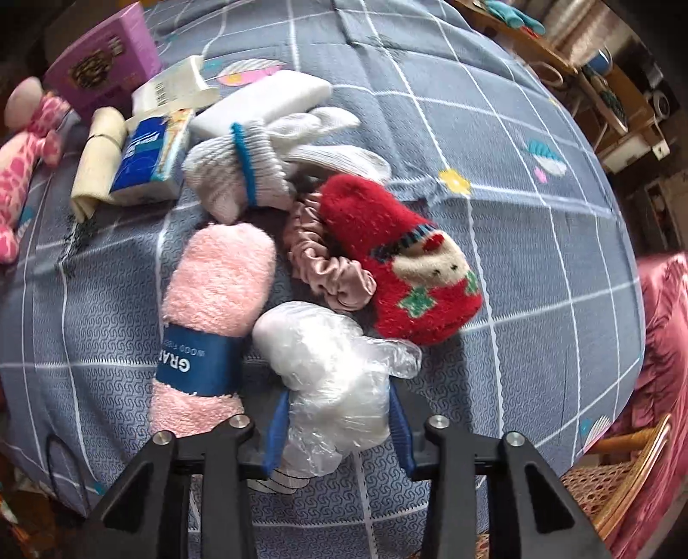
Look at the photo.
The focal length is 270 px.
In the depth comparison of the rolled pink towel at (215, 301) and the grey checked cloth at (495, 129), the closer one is the rolled pink towel.
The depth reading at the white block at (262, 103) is 5.5in.
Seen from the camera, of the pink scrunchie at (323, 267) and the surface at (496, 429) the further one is the surface at (496, 429).
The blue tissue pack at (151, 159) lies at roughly 4.9in from the camera.
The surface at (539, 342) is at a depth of 6.0in.
